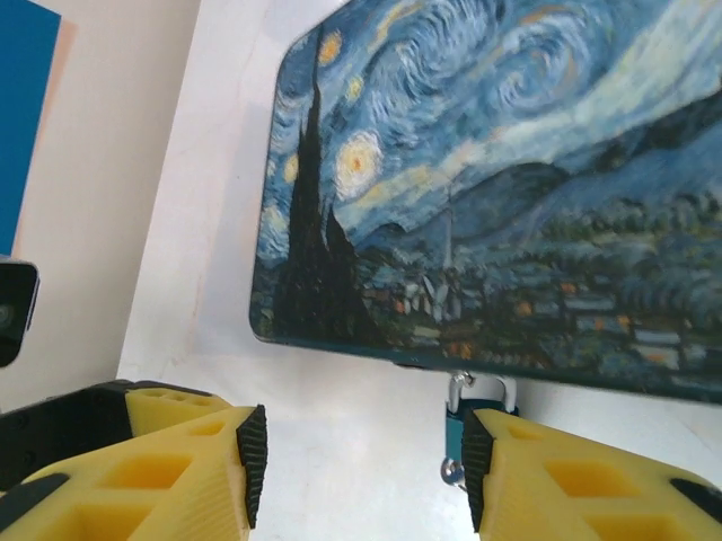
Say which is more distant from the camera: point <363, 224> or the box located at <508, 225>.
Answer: point <363, 224>
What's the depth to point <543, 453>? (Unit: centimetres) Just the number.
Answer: 7.1
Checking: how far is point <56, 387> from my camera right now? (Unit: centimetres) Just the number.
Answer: 58.9
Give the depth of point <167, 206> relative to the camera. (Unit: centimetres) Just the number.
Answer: 52.0
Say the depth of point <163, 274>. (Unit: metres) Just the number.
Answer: 0.492
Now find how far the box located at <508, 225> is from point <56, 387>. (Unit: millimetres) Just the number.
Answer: 678
